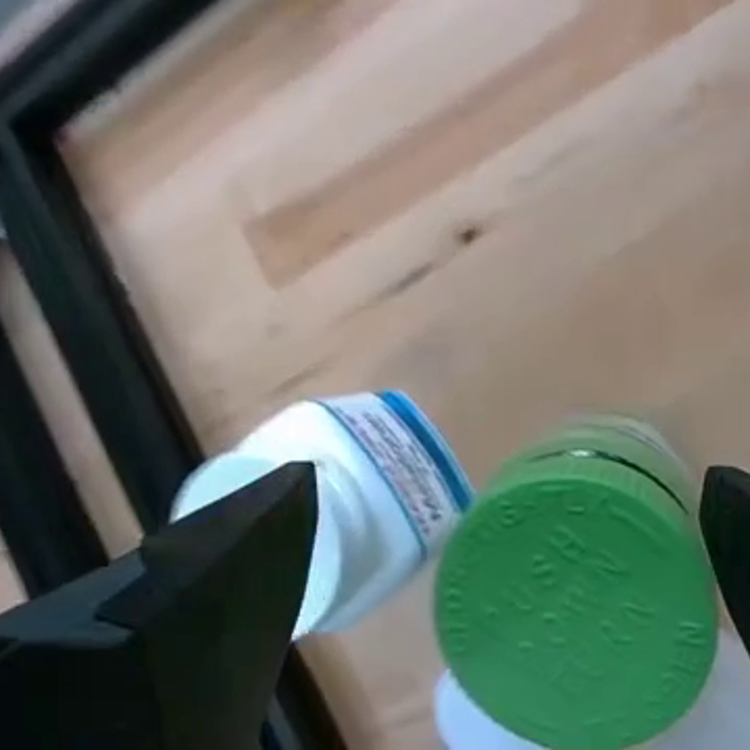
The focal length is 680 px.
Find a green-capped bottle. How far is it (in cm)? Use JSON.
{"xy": [573, 594], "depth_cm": 10.2}
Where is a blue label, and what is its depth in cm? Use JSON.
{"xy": [405, 463], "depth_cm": 17.0}
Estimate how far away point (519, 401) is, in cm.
20.1
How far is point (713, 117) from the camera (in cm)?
18.4
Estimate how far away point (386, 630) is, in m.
0.22
